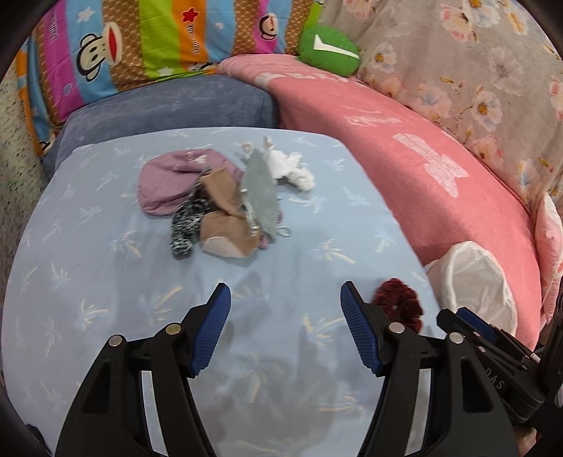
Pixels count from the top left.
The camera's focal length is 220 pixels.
> Quick check: how far is the crumpled white tissue at x=290, y=171 from the blue-grey cushion at x=169, y=109 (m)? Format: JSON
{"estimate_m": 0.446}
> Work out how far the scrunchie at x=399, y=306 is from the camera's viewpoint. I need it in m. Format: JSON
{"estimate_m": 0.211}
> How far would I have to move to get from the green cushion at x=329, y=50 to the scrunchie at x=399, y=306 in a straight line (m)? Format: JSON
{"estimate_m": 1.192}
> I want to know how far the spot at x=358, y=320 is from the camera. I need it in m. Format: JSON
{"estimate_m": 0.089}
> In this picture, how far from the camera is the blue-grey cushion at x=169, y=109 (m)? Format: JSON
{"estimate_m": 0.458}
> How far off is the green cushion at x=329, y=50 from whoever took this picture (m)? Format: JSON
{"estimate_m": 0.823}
> Roughly how far is the spot at x=358, y=320 from the spot at x=337, y=325 in the actual scene (m)? Format: JSON
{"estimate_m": 0.129}
